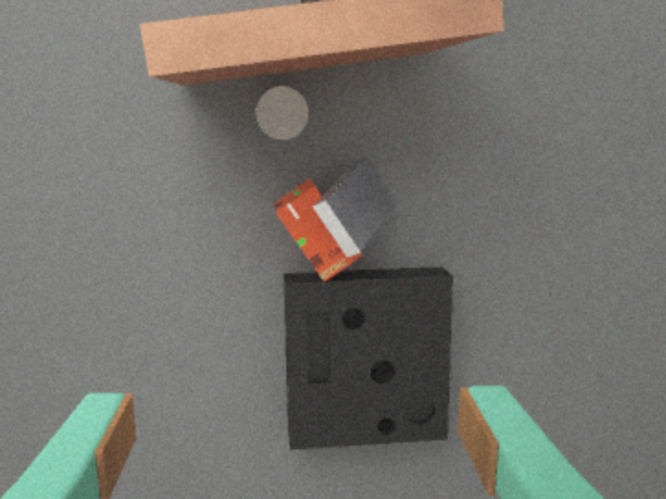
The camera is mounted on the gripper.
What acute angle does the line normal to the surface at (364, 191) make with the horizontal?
40 deg

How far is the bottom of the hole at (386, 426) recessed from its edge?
20 mm

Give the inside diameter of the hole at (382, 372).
20 mm

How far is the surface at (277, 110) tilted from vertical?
90 deg

